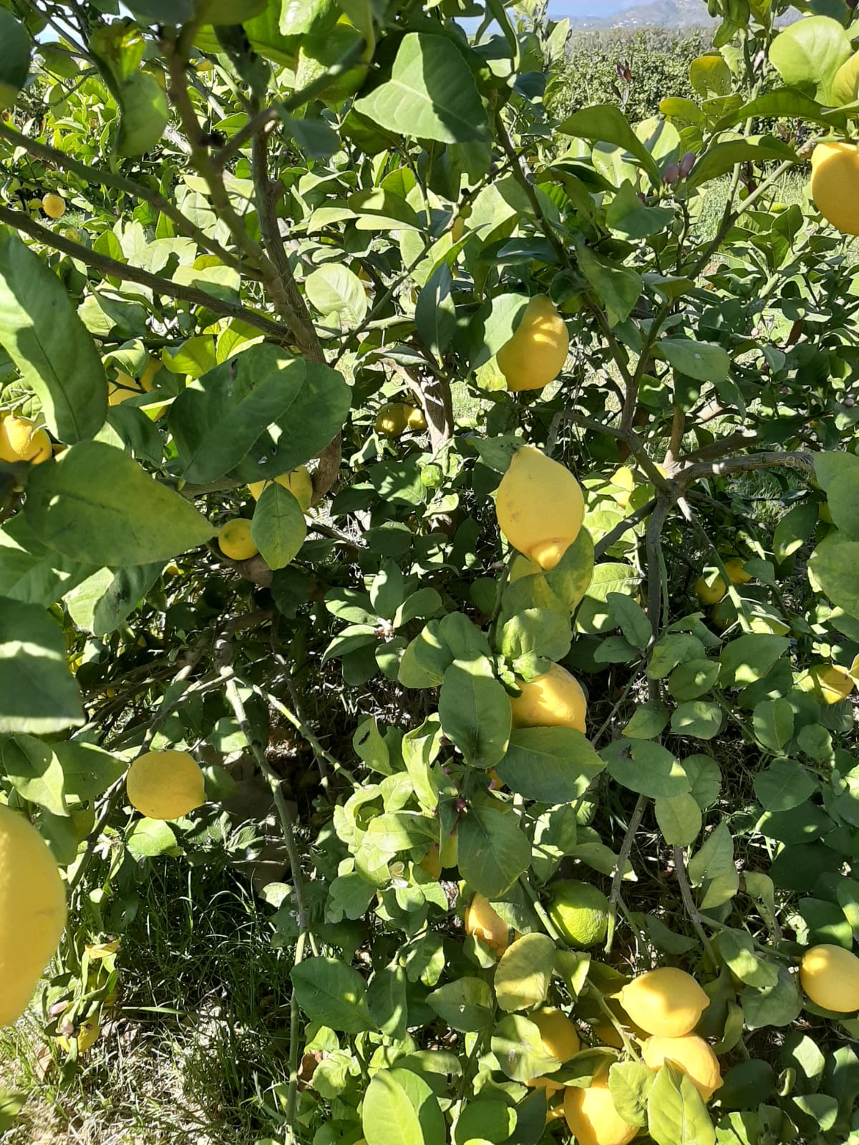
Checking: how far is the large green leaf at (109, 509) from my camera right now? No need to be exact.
23 inches
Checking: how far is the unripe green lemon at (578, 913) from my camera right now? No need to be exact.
35 inches
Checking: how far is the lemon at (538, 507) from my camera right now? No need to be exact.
31 inches
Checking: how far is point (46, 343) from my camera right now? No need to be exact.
25 inches
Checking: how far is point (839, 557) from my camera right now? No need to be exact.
30 inches
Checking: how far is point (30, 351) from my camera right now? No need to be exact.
25 inches
